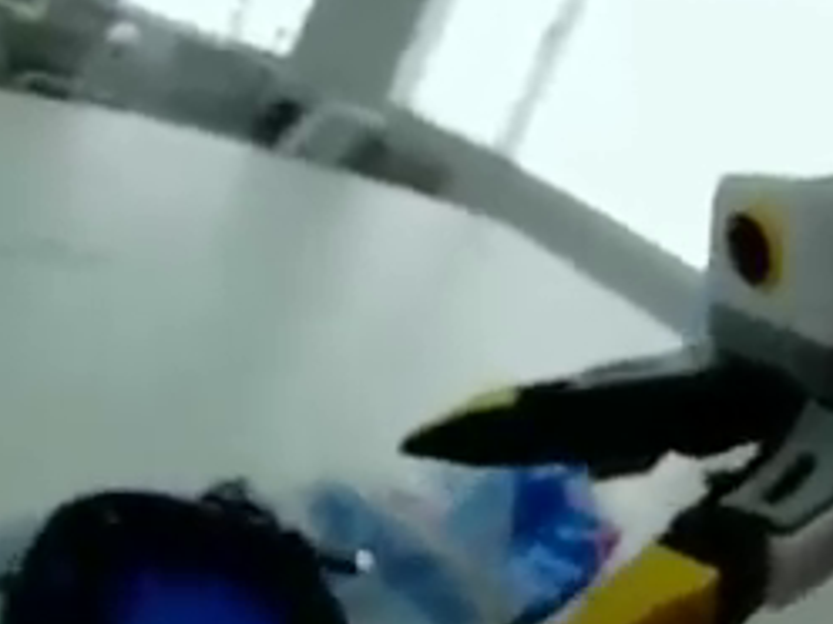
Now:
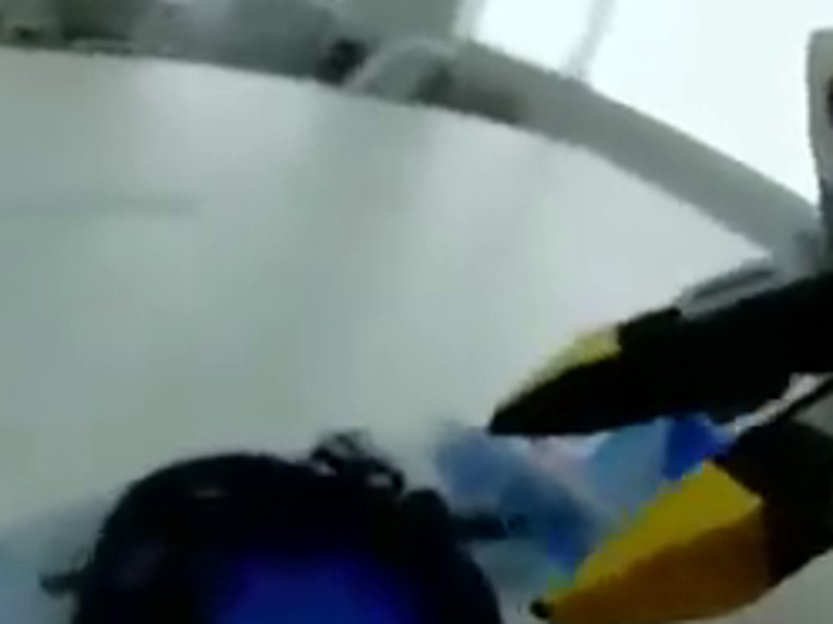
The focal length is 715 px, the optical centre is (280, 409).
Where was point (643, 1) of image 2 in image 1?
[578, 82]
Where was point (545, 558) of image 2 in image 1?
[394, 593]
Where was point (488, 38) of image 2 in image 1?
[423, 108]
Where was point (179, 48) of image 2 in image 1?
[119, 94]
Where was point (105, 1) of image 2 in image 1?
[54, 35]
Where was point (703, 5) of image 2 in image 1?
[637, 89]
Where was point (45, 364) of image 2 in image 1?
out of view
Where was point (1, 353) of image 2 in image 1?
out of view
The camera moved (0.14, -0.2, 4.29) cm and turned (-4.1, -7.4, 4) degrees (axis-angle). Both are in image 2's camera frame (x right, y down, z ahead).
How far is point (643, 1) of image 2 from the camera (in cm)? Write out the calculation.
Match in image 1: (578, 82)
Lens distortion: too large to triangulate
Depth by eye ≈ 195.8 cm
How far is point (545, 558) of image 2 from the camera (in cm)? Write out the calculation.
Match in image 1: (394, 593)
Lens distortion: too large to triangulate
Depth by eye ≈ 21.5 cm
